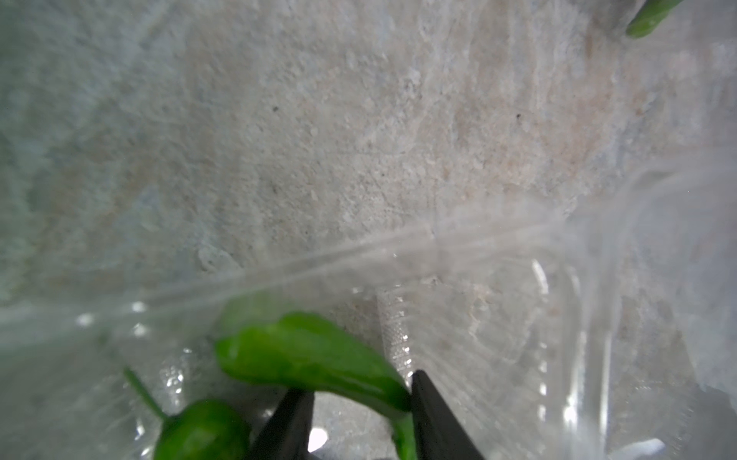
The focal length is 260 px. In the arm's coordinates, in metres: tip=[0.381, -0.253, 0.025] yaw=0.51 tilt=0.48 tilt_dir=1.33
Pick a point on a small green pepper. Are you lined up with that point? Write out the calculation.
Small green pepper: at (208, 432)
Where the gripper would land: (363, 379)
Offset right in the picture: about -0.049 m
Offset up in the picture: about -0.001 m
Picture right, in the arm's axes = (cos(yaw), sin(yaw)) = (cos(0.51), sin(0.51)) = (0.873, 0.488)
Picture up, in the arm's axes = (-sin(yaw), cos(yaw)) = (-0.488, 0.873)
Move = offset right * picture right + offset up * picture up = -0.049 * (0.873, 0.488) + (-0.001) * (-0.488, 0.873) = (-0.042, -0.025) m
Target = tip + move = (0.381, -0.253) + (-0.042, -0.025) = (0.339, -0.278) m
Distance to move = sqrt((-0.042)^2 + (-0.025)^2) = 0.049 m
Lined up (within 0.02 m)? 0.049 >= 0.02, so no
